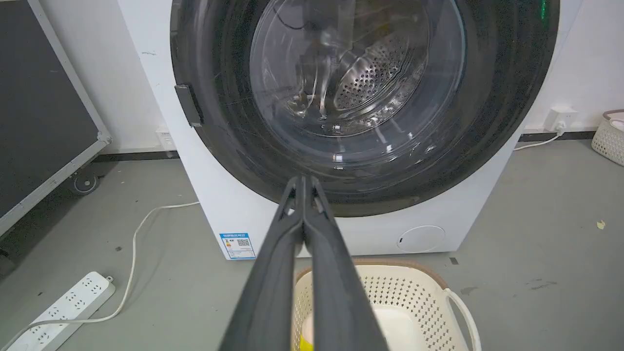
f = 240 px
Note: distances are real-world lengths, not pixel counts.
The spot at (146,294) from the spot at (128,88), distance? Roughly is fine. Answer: approximately 75 cm
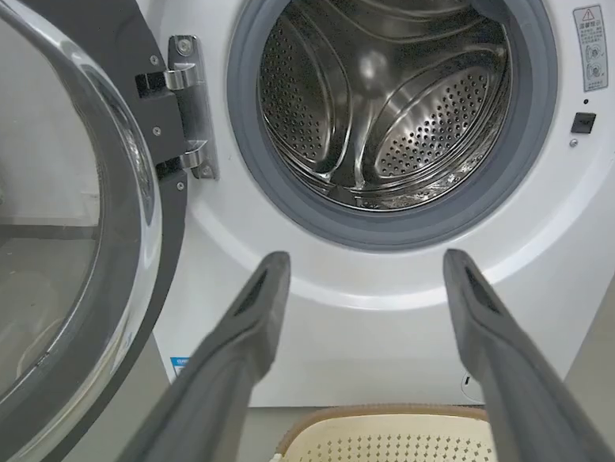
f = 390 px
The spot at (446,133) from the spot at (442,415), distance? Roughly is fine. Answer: approximately 52 cm
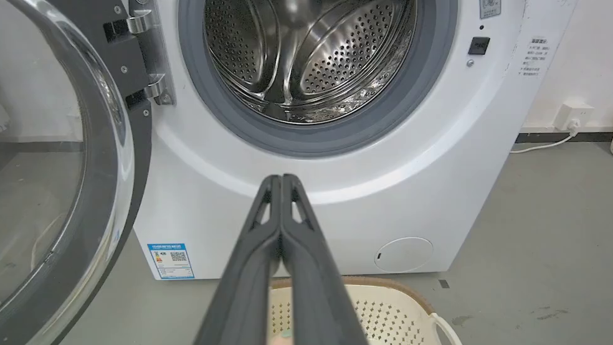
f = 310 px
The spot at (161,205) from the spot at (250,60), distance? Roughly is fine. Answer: approximately 42 cm
